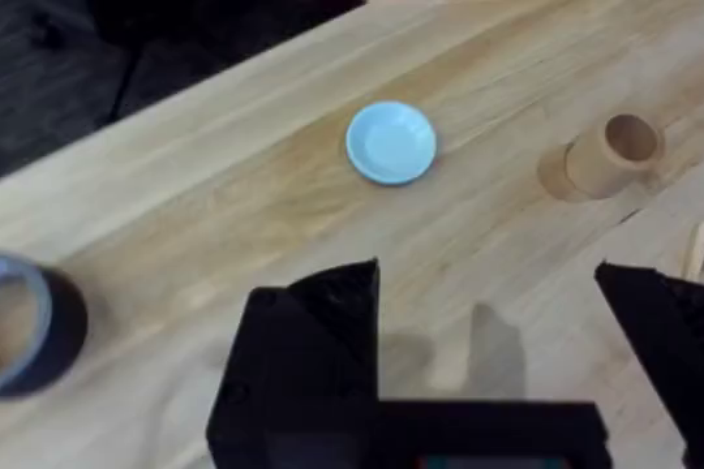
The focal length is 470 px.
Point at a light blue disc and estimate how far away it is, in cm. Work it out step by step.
Location: (391, 141)
Opposite edges: (346, 132), (435, 154)
Size in pixels = √((435 − 346)² + (154 − 132)²) = 92 px
True size ≈ 8.2 cm
Depth = focal length × true size ÷ size in pixels = 470 × 8.2 ÷ 92 = 41.9 cm
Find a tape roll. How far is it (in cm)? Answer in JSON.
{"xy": [7, 323], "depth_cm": 35.7}
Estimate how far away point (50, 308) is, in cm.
31.7
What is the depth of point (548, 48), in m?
0.480
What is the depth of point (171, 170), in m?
0.406
